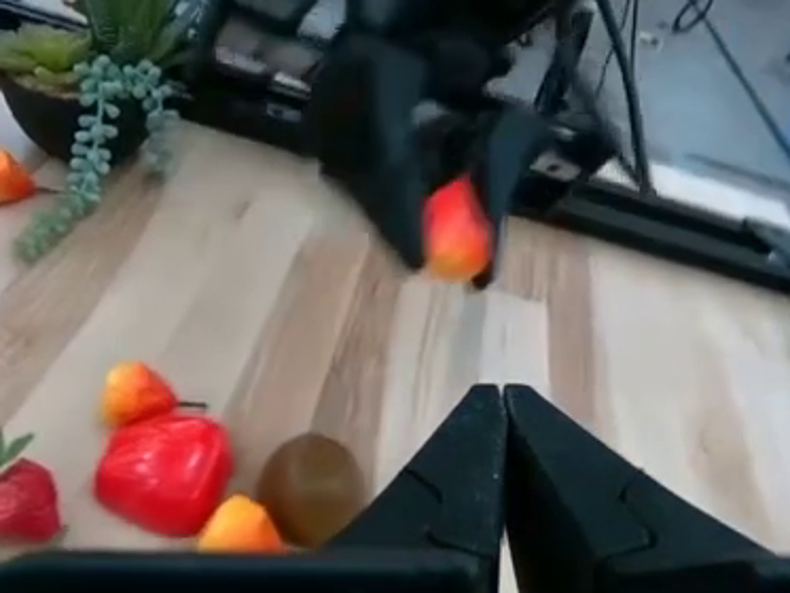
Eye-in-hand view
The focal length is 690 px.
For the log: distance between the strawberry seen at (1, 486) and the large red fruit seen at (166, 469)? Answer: about 60 mm
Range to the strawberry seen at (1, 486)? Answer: about 263 mm
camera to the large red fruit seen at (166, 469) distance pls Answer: about 293 mm
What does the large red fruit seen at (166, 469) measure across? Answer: about 54 mm
